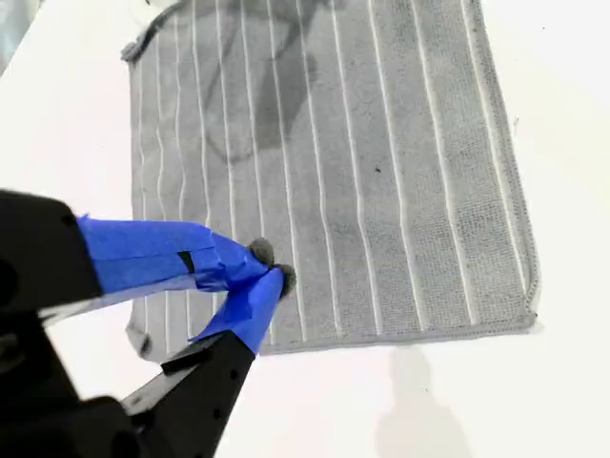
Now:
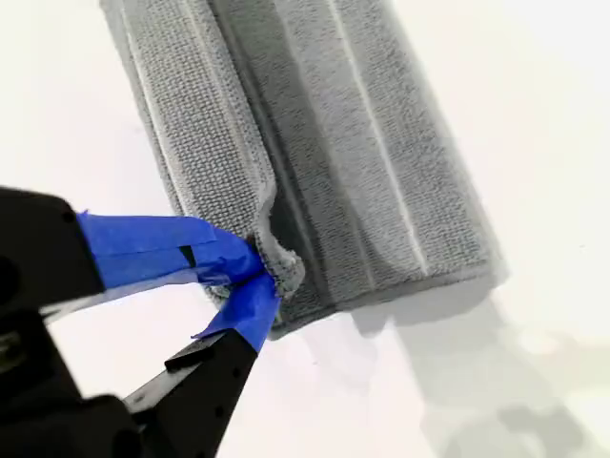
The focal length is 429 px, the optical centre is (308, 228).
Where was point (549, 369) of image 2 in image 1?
[292, 398]
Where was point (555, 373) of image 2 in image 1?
[294, 402]
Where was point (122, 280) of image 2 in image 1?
on the gripper
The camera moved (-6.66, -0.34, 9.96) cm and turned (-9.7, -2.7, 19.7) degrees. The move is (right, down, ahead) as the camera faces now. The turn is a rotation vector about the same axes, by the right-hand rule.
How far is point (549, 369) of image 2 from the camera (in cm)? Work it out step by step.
Match in image 1: (292, 398)
Lens distortion: small
With the camera's turn undone = (292, 398) rotated by (9.7, 2.7, -19.7) degrees = (356, 312)
Parallax in x = 356 - 549 = -193 px
Pixels from centre = 356 - 308 = 48 px
Depth = (focal length * move right - pixels from centre * move ahead) / parallax = (429 * (-6.66) - 48 * 9.96) / (-193) = (-2857.14 - 478.08) / (-193) = -3335.22 / (-193) = 17.3 cm
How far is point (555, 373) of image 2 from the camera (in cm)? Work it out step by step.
Match in image 1: (294, 402)
Lens distortion: small
With the camera's turn undone = (294, 402) rotated by (9.7, 2.7, -19.7) degrees = (359, 315)
Parallax in x = 359 - 555 = -196 px
Pixels from centre = 359 - 308 = 51 px
Depth = (focal length * move right - pixels from centre * move ahead) / parallax = (429 * (-6.66) - 51 * 9.96) / (-196) = (-2857.14 - 507.96) / (-196) = -3365.1 / (-196) = 17.2 cm
